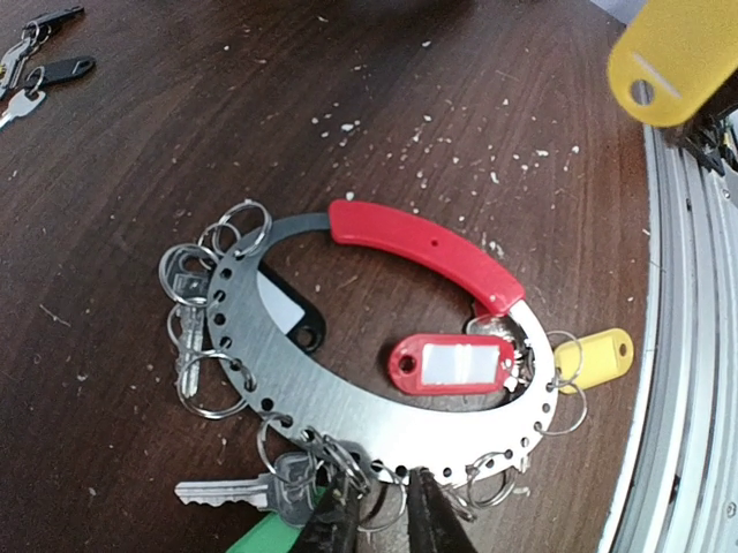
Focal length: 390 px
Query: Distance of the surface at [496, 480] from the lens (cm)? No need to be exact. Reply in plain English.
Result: The surface at [496, 480] lies at roughly 13 cm from the camera.
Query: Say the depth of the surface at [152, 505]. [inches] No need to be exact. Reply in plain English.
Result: From the viewpoint of this photo, the surface at [152, 505] is 4 in away.
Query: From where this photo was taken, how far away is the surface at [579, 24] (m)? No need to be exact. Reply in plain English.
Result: The surface at [579, 24] has a depth from the camera of 0.32 m.
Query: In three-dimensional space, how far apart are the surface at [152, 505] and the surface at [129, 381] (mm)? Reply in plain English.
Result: The surface at [152, 505] and the surface at [129, 381] are 42 mm apart.
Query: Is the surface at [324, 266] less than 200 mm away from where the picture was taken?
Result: Yes.
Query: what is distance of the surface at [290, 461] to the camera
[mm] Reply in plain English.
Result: The depth of the surface at [290, 461] is 113 mm.
